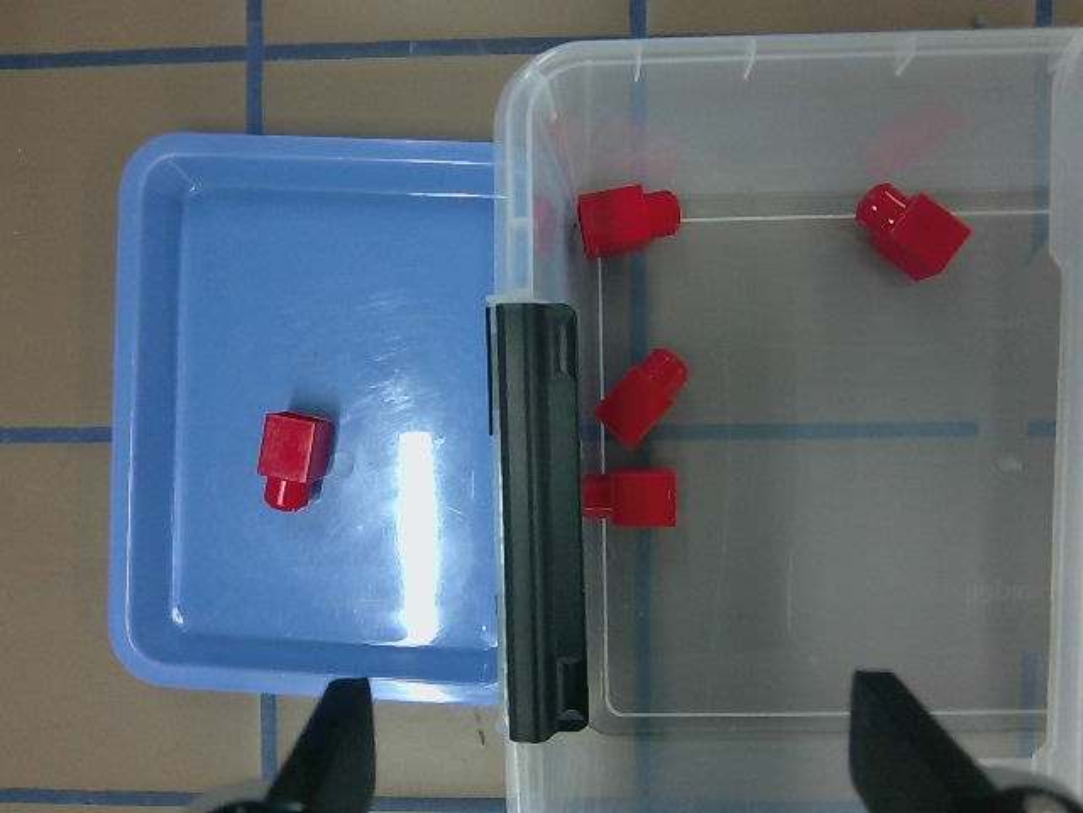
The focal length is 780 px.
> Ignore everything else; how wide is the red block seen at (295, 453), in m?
I'd say 0.039 meters.
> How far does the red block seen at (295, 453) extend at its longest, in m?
It's about 0.059 meters long.
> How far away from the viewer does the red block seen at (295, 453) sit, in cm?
Estimated at 46.0 centimeters.
